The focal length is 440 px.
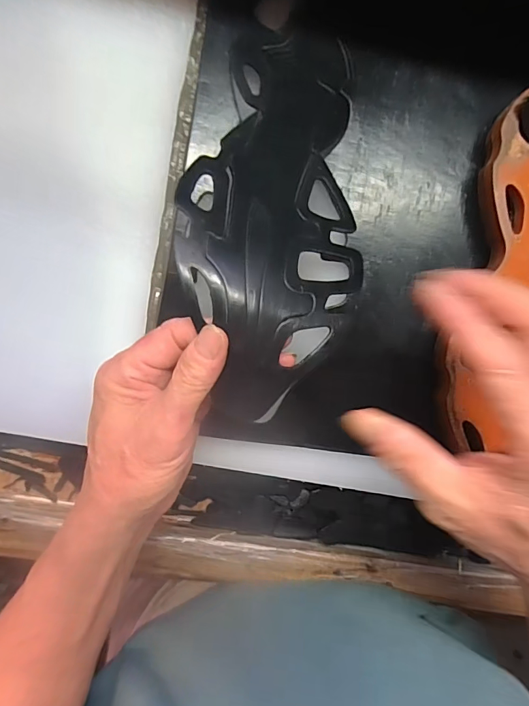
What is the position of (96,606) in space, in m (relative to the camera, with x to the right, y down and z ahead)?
(-0.097, 0.146, 0.253)

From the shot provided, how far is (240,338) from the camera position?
0.776 ft

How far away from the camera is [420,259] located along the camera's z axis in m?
0.315

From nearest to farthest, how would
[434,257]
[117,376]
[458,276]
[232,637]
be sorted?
[458,276] < [117,376] < [232,637] < [434,257]

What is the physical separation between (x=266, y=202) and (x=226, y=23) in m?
0.147

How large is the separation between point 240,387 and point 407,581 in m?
0.222

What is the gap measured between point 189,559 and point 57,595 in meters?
0.107

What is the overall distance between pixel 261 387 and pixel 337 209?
4.87 inches

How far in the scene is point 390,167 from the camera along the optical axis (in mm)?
311

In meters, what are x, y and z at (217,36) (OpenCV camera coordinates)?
(-0.032, -0.214, 0.298)

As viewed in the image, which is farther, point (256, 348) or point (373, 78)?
point (373, 78)

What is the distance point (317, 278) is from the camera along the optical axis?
10.05 inches

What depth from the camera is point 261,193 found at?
0.254m

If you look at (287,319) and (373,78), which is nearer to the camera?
(287,319)

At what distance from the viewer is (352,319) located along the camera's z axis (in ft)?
1.022

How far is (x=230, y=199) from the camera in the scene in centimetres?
24.8

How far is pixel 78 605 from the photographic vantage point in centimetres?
24.5

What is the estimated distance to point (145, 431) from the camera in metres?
0.223

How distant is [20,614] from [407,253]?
0.328 m

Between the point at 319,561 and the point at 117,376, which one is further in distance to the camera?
the point at 319,561

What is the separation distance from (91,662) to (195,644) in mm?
65

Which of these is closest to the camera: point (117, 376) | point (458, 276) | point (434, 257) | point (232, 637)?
point (458, 276)

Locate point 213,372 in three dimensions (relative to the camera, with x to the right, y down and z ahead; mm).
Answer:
(-26, 10, 230)
